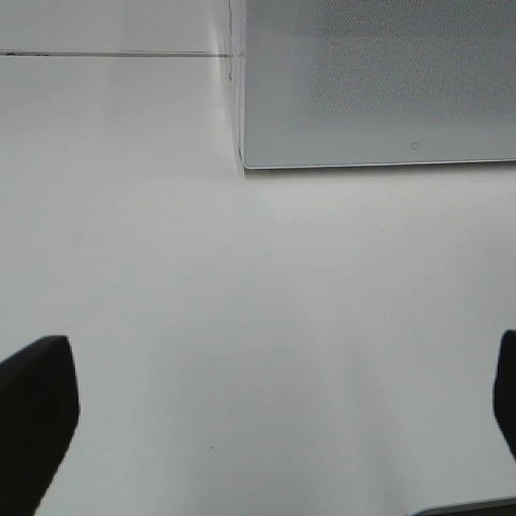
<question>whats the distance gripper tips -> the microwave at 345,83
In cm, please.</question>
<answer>around 38.7 cm</answer>
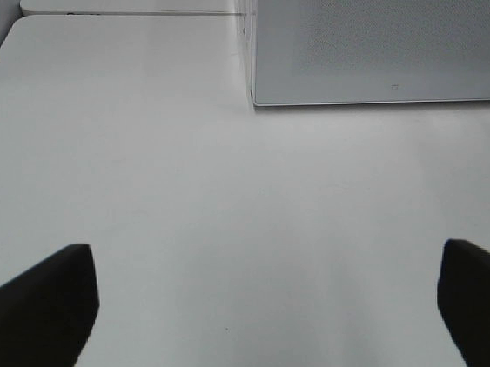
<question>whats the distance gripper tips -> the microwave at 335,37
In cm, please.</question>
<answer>around 38.2 cm</answer>
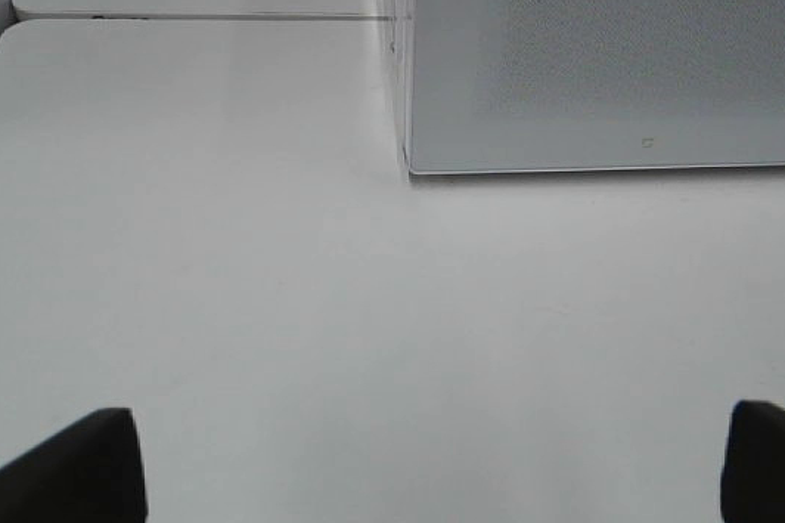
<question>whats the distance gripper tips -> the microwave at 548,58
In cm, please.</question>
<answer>around 38.8 cm</answer>
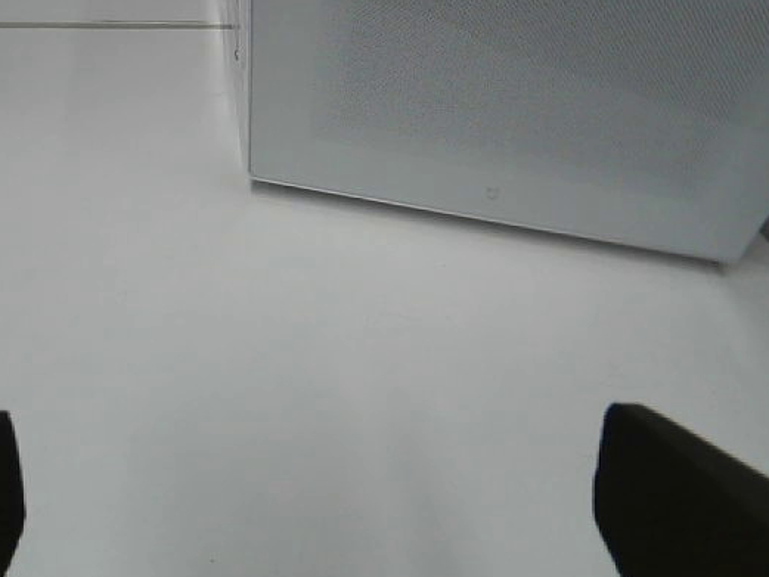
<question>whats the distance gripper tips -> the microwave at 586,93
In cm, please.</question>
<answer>around 38.1 cm</answer>
